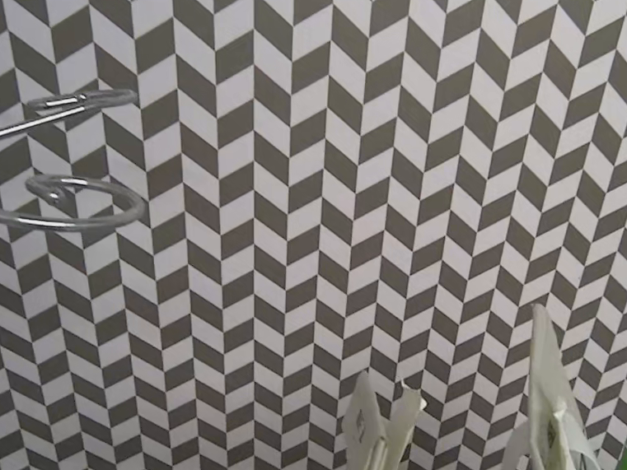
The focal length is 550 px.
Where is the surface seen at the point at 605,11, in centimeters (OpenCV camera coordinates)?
(20.3, -14.2, 38.0)

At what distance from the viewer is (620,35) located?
385 mm

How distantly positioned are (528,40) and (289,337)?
0.284m

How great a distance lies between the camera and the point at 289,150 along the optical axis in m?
0.428

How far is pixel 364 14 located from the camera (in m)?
0.393

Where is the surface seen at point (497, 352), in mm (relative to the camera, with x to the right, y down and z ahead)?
(168, 101, 473)

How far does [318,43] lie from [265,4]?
40 millimetres

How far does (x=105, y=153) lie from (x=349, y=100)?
0.181 m

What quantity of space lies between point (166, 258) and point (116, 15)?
0.162 m

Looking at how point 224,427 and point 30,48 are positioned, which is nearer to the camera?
point 30,48

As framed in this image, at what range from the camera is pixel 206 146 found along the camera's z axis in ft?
1.410

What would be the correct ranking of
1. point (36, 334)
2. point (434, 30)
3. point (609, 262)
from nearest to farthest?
point (434, 30) < point (609, 262) < point (36, 334)

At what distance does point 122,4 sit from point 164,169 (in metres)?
0.101

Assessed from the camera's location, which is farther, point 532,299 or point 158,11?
point 532,299

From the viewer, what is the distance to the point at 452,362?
480 mm

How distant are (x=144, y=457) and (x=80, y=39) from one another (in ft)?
1.105

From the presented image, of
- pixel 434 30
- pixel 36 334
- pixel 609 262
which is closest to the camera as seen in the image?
pixel 434 30

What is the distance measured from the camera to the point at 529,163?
41.8 cm

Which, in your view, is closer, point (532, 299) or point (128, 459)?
point (532, 299)

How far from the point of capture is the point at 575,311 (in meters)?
0.456

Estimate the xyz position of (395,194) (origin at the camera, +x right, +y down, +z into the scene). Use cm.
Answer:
(6.8, -2.6, 43.2)

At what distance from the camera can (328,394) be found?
1.621 feet

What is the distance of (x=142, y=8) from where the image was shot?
0.404m
